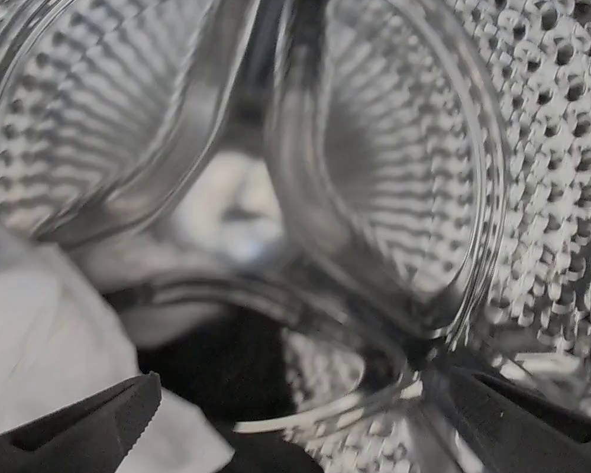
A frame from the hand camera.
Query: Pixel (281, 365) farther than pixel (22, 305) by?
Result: Around 13.7 centimetres, I think.
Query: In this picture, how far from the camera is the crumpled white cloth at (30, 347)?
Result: About 14.7 centimetres.
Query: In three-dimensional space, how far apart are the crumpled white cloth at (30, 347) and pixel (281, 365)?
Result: It comes to 21.4 centimetres.
